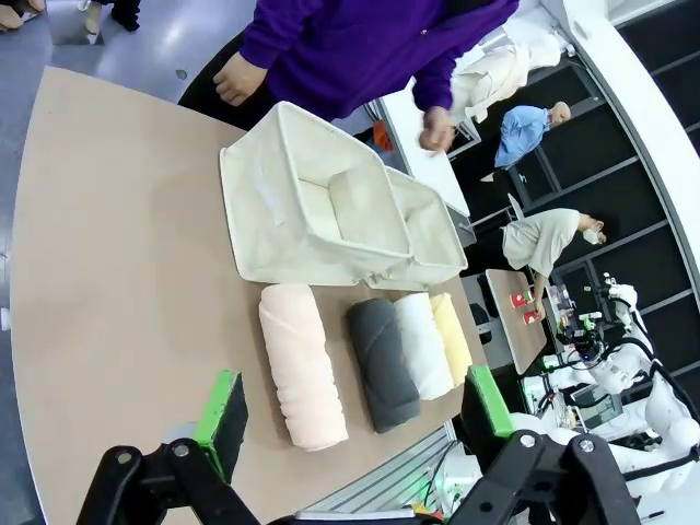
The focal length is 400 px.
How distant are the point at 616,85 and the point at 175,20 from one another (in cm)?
464.0

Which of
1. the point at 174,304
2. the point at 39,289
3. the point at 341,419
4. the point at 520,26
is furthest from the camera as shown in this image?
the point at 520,26

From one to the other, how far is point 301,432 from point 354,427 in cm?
15.4

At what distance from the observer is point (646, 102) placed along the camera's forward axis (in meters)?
3.394

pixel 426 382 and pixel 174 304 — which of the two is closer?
pixel 174 304

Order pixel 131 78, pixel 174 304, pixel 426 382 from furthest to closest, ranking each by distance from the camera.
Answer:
pixel 131 78
pixel 426 382
pixel 174 304

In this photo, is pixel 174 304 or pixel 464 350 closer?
pixel 174 304

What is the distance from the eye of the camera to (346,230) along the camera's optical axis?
0.755 metres

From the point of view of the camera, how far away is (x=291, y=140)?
1.987 feet

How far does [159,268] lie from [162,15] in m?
2.121

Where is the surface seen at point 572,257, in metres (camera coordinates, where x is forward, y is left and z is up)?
(4.059, -2.565, 0.130)

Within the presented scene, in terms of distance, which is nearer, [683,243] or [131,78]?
[131,78]

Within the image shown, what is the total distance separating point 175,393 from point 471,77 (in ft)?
7.292

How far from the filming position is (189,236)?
0.483m

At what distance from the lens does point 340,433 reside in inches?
18.48

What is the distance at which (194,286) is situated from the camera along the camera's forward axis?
46.0 centimetres

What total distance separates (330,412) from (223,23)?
8.670 ft

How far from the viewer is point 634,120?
3496 millimetres

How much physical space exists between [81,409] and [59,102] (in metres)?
0.368

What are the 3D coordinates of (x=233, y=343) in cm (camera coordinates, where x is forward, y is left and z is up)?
(47.4, 14.4, -9.3)

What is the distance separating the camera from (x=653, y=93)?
10.935ft

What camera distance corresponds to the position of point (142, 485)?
0.274ft

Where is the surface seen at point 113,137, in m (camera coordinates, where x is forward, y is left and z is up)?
(0.429, 0.304, 0.169)
